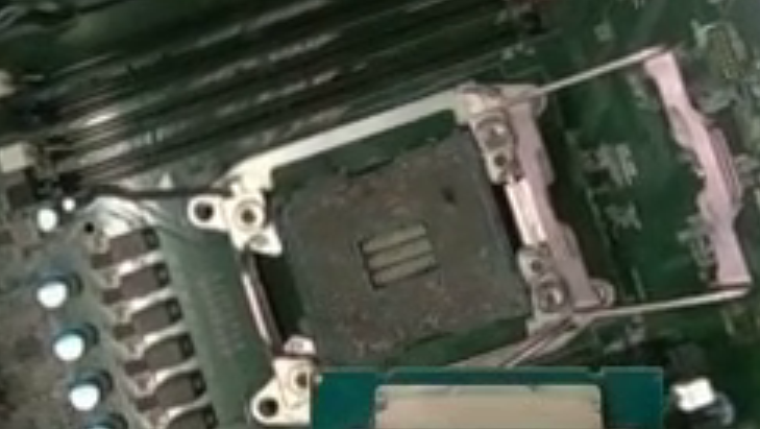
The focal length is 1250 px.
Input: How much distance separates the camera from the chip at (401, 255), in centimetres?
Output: 33.7 cm
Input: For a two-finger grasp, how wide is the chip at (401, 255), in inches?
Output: 2.3 in
